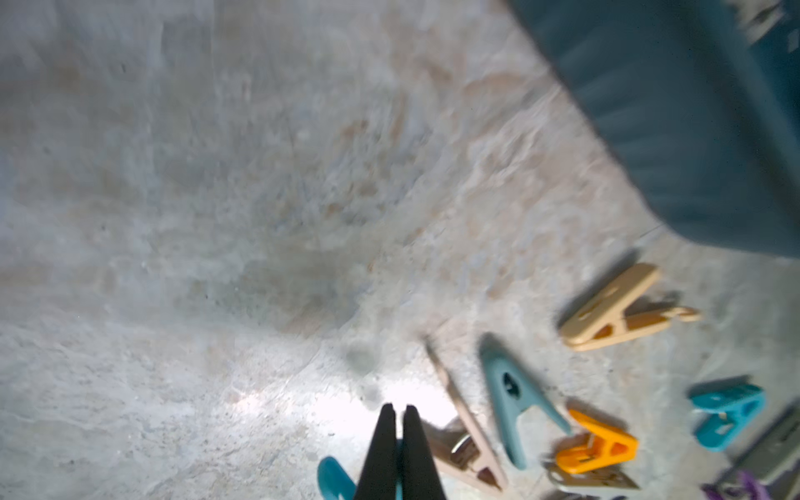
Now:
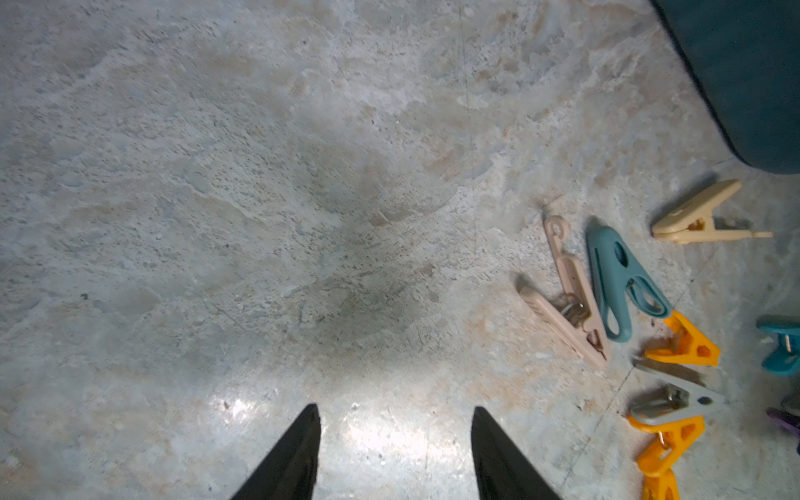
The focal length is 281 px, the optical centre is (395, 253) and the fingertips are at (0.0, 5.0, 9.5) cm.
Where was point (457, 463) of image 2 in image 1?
out of view
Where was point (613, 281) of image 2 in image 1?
[505, 412]
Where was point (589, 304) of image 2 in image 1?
[477, 442]
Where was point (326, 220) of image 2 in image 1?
[176, 411]
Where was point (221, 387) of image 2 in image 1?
out of view
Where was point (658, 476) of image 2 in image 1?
out of view
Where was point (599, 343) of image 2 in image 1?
[493, 478]
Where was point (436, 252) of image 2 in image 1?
[307, 413]
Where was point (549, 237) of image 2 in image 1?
[436, 368]
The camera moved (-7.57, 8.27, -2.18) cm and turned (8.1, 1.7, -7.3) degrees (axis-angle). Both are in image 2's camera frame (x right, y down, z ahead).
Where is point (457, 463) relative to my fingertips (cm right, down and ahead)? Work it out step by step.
Same point in image 1: out of view, so can't triangulate
Depth ≈ 14.3 cm
Right of the camera ≈ 3.2 cm
Down from the camera ≈ 10.0 cm
From the fingertips = (right, down, depth) - fingertips = (3.2, 10.0, 14.3) - (0.0, 5.0, 9.5) = (3.2, 5.0, 4.8) cm
Would the fingertips close on that exact spot? no
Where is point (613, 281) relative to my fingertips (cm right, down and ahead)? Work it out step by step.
Same point in image 1: (505, 412)
Lens distortion: small
Without the rotation = (505, 412) rotated by (-8.1, -1.7, 7.3) degrees = (481, 481)
Disparity in y = 481 - 281 = 200 px
Pixels from centre = 481 - 253 = 228 px
Depth = (focal length · move down - pixels from centre · move ahead) / disparity = (281 · 8.27 - 228 · (-2.18)) / 200 = (2323.87 - (-497.04)) / 200 = 2820.91 / 200 = 14.1 cm
Right of the camera = (x - centre x) · depth / focal length = (613 - 395) · 14.1 / 281 = 10.9 cm
Down from the camera = (y - centre y) · depth / focal length = (281 - 253) · 14.1 / 281 = 1.4 cm
From the fingertips = (right, down, depth) - fingertips = (10.9, 1.4, 14.1) - (0.0, 5.0, 9.5) = (10.9, -3.6, 4.6) cm
Would the fingertips close on that exact spot? no
